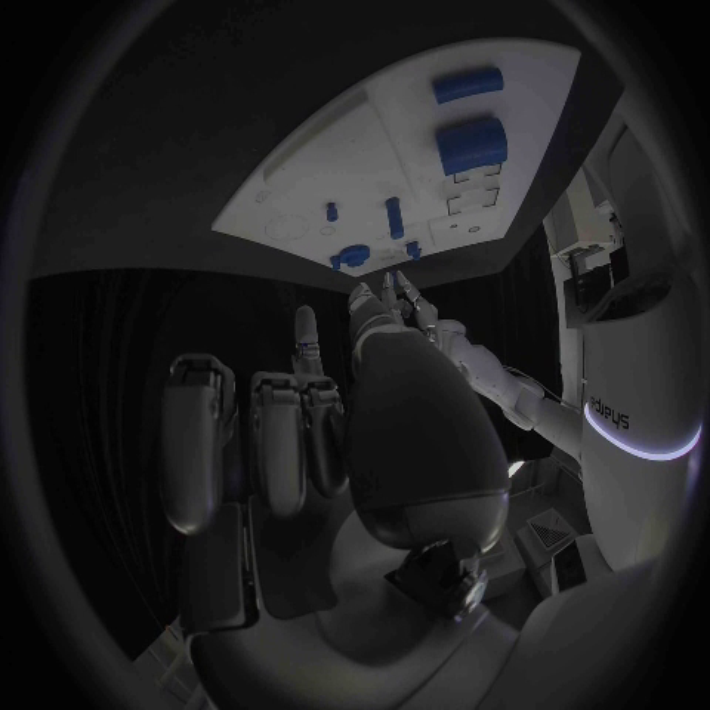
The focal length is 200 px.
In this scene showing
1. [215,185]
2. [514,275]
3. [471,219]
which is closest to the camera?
[215,185]

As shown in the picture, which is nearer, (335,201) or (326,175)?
(326,175)

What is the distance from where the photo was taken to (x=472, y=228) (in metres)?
0.293

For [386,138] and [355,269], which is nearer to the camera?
[386,138]

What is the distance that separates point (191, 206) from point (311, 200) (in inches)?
5.48

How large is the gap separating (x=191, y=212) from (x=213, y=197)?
36mm

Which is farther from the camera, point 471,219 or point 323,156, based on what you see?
point 471,219

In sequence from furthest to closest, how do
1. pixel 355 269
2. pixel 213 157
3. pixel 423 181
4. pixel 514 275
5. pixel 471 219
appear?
pixel 514 275, pixel 355 269, pixel 471 219, pixel 423 181, pixel 213 157

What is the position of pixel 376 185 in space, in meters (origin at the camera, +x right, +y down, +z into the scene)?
(0.027, -0.141, 0.178)

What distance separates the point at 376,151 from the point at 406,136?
32mm

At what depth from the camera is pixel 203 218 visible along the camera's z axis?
7.12 inches

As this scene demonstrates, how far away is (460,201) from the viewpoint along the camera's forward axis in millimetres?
198

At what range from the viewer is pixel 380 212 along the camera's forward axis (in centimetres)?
22.7

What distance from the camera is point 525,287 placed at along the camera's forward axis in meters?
1.103

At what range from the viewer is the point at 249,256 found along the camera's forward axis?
0.305 m

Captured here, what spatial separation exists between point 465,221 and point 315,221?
0.237 metres

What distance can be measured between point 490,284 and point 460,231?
129.4cm

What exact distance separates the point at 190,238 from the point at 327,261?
0.251 m

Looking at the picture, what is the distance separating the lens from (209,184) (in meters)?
0.143

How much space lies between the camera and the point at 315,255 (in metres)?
0.347

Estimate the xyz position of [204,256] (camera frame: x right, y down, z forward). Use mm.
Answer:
(-232, -126, 254)

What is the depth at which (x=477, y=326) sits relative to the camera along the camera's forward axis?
1.347 m

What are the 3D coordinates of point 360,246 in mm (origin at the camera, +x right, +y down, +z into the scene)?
(18, -157, 340)
